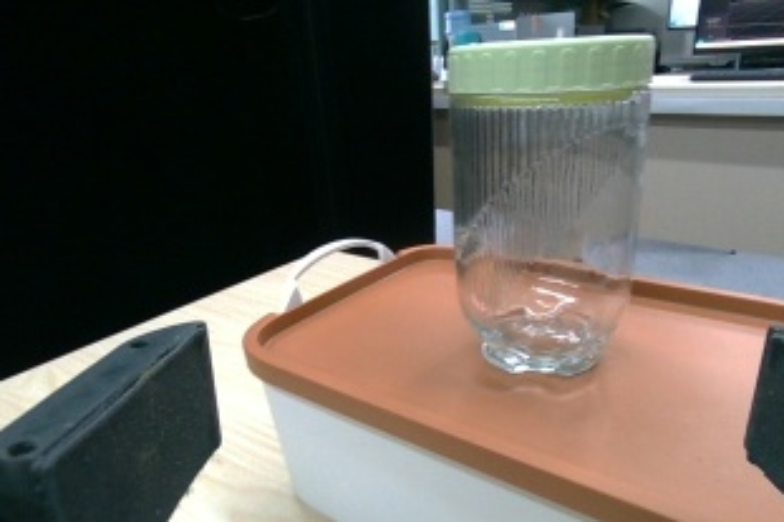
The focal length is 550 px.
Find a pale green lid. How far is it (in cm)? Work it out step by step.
Position in the image: (596, 64)
Edges: (449, 69), (653, 62)
Size in the image = √((653 - 449)² + (69 - 62)²) = 204 px
Real size ≈ 7.3 cm
Distance = focal length · real size / size in the image = 550 · 7.3 / 204 = 19.7 cm
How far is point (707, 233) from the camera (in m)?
1.465
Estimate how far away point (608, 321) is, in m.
0.235
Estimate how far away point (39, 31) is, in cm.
91.5
